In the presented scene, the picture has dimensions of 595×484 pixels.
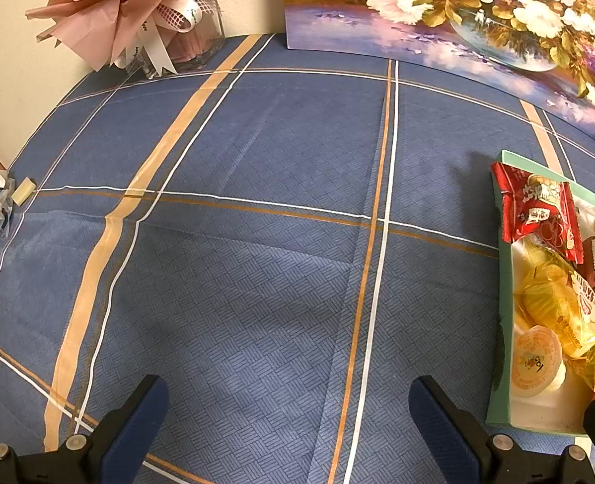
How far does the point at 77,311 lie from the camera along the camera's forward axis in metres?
0.212

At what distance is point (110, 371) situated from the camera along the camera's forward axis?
0.604 feet

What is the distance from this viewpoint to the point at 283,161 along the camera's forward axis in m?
0.271

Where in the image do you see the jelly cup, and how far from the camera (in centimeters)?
(536, 361), 13.8 centimeters

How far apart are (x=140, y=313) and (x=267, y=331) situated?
10.1 centimetres

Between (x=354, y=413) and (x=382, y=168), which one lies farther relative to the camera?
(x=382, y=168)

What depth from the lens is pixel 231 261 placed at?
8.74 inches

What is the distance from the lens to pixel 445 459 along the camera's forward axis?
2.66 inches

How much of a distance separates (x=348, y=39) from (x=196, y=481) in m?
0.519

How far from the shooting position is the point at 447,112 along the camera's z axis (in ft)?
0.994

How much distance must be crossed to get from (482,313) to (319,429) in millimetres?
139

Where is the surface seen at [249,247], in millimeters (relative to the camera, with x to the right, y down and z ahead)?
(-36, 4, 227)

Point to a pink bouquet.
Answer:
(138, 5)

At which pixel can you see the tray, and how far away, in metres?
(499,399), 0.139 metres

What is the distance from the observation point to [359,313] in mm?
195

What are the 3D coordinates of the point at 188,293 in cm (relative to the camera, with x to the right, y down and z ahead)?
(-8.0, 3.6, 21.2)

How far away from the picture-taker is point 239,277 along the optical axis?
0.215m

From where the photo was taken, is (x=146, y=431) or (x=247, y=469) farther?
(x=247, y=469)

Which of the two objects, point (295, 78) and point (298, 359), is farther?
point (295, 78)

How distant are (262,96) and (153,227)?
19.9 centimetres
